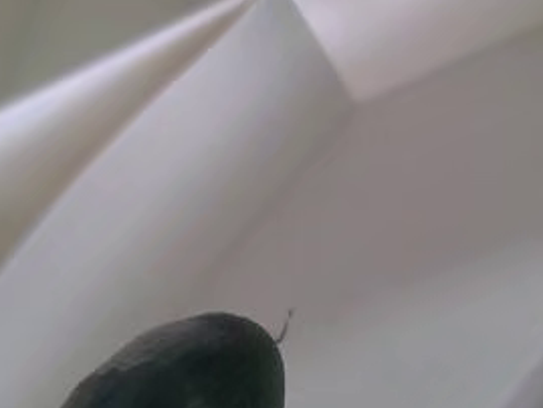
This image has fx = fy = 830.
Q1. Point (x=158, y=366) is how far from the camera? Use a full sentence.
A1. Looking through the camera, point (x=158, y=366) is about 3.1 in away.

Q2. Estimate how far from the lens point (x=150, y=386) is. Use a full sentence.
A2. Measured from the camera, point (x=150, y=386) is 2.9 in away.

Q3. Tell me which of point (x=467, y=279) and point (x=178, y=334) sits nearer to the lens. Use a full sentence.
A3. From the camera's viewpoint, the closer of point (x=467, y=279) and point (x=178, y=334) is point (x=178, y=334).

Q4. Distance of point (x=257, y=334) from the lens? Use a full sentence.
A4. In camera coordinates, point (x=257, y=334) has a depth of 3.7 in.

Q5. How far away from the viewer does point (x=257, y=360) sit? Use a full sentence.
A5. From the viewpoint of this photo, point (x=257, y=360) is 3.6 in away.

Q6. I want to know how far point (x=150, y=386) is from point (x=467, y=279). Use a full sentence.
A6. The vector from point (x=150, y=386) to point (x=467, y=279) has a length of 3.4 in.

